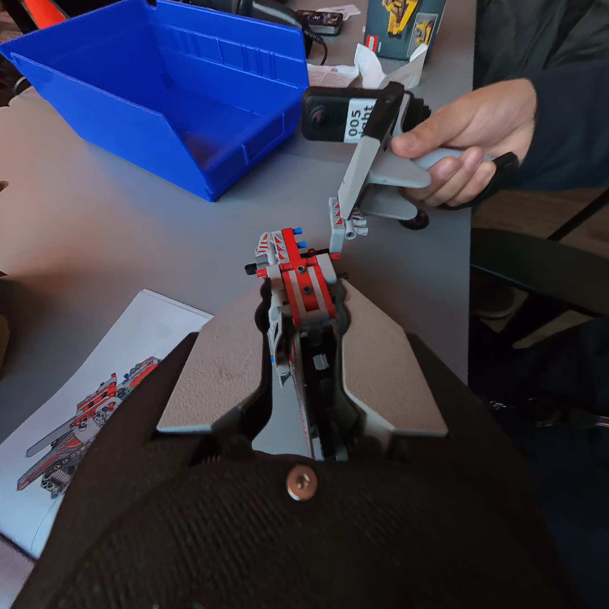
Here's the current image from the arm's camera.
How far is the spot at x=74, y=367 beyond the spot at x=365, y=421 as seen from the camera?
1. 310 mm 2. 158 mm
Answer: 2
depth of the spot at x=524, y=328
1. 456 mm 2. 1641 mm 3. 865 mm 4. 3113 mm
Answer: 1
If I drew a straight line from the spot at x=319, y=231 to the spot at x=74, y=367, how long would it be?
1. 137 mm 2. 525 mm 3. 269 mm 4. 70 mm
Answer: 3
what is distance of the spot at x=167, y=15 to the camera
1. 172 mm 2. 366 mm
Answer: 2
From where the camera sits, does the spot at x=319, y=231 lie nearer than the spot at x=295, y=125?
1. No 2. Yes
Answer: 2
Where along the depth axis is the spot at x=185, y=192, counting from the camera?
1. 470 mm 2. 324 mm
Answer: 2
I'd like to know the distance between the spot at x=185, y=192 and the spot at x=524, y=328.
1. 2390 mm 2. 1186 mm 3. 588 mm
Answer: 3
